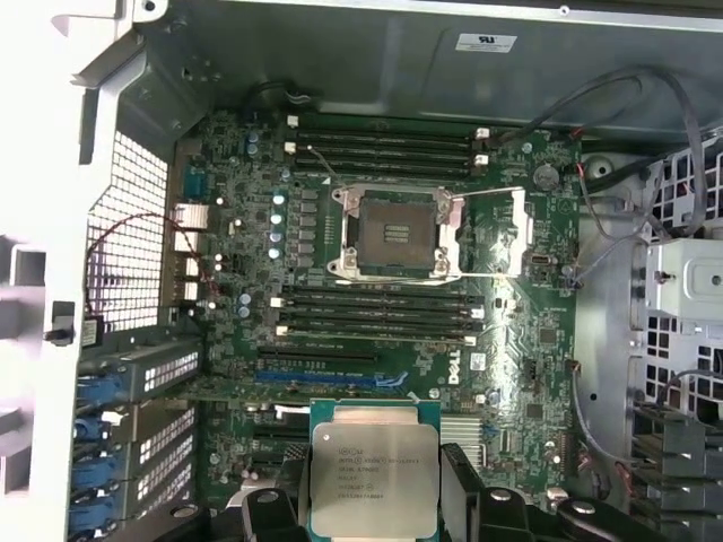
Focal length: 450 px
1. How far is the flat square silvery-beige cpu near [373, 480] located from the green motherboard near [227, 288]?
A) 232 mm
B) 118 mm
A
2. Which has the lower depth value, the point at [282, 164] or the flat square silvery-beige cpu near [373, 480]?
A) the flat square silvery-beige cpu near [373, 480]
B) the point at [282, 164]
A
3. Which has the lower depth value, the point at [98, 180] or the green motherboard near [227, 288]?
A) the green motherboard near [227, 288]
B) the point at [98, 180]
B
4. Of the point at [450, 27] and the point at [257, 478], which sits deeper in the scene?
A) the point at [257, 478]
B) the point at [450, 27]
A
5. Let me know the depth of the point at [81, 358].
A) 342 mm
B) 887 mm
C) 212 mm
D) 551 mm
C
